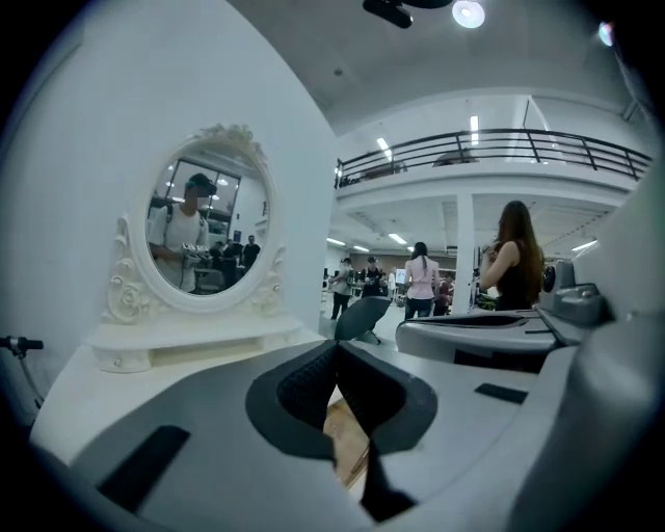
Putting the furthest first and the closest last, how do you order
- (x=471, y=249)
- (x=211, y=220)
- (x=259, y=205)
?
(x=471, y=249) → (x=259, y=205) → (x=211, y=220)

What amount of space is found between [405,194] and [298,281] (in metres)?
2.504

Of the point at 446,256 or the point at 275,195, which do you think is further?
the point at 446,256

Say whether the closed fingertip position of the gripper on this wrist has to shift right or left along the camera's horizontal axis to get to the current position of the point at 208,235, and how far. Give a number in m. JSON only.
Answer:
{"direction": "left", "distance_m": 0.461}

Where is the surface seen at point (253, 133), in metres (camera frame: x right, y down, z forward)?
(-0.335, -0.529, 0.503)

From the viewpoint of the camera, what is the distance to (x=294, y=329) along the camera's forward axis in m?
0.596

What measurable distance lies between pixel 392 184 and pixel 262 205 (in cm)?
258.4

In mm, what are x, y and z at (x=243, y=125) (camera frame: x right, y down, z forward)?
(-344, -518, 438)

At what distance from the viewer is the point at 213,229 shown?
48.8cm

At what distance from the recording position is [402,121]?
114.09 inches

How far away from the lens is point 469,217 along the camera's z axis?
177.6 centimetres

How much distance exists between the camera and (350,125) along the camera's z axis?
3418mm

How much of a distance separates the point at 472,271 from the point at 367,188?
225.8 cm

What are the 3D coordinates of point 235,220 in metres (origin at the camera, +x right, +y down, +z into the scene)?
(-0.386, -0.157, 0.548)

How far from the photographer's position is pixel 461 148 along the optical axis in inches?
77.50

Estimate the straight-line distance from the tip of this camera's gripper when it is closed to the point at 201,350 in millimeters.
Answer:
619

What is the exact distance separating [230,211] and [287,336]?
21.16 inches

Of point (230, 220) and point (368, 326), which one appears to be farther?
point (368, 326)

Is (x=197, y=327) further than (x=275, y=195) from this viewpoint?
No

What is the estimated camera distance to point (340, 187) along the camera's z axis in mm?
3380

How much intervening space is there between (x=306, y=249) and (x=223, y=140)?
0.619m

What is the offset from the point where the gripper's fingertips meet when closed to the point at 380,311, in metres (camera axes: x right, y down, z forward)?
(0.603, 0.605, 1.832)

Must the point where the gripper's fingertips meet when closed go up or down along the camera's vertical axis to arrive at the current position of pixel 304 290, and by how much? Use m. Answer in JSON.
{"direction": "down", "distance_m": 0.111}

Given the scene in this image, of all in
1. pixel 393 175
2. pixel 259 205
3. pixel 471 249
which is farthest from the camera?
pixel 393 175

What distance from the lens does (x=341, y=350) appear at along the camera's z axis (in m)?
0.098

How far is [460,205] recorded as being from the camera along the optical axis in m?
1.865

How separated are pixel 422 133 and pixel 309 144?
370.2cm
